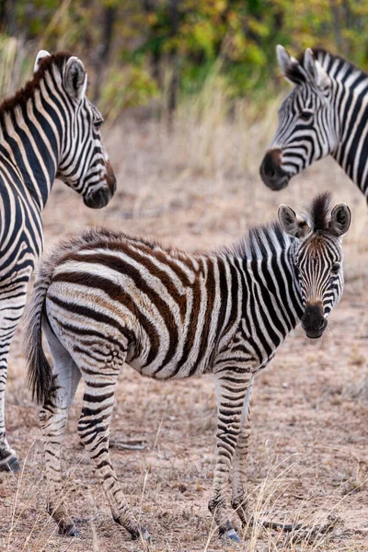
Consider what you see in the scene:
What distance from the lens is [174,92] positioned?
3800 centimetres

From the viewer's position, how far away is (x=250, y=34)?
4109cm

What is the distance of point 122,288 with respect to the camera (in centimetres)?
962

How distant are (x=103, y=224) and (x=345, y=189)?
5613 mm

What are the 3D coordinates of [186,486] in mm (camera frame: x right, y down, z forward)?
(16, 1453, 11406)

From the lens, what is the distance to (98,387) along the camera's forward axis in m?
9.53

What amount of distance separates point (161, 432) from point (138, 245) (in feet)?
12.0

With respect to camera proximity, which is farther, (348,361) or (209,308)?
(348,361)

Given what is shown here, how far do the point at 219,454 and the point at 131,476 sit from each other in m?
1.98

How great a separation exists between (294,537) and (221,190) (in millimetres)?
18822

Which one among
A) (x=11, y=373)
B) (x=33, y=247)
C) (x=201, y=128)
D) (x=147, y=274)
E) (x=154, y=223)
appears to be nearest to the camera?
(x=147, y=274)

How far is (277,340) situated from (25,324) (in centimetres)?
158

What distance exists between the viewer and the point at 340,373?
53.7 ft

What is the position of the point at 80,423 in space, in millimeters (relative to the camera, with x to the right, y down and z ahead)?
(-601, 858, 9586)

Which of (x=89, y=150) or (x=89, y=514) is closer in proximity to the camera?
(x=89, y=514)

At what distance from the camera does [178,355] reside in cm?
998

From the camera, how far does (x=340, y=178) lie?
3105 cm

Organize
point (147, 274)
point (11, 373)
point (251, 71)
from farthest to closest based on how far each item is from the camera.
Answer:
point (251, 71) → point (11, 373) → point (147, 274)

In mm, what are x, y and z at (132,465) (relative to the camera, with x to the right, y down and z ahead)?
(-376, 1400, 12164)

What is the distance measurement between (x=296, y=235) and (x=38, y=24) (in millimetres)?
25974

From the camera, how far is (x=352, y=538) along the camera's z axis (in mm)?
9781

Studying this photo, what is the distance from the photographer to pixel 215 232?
979 inches
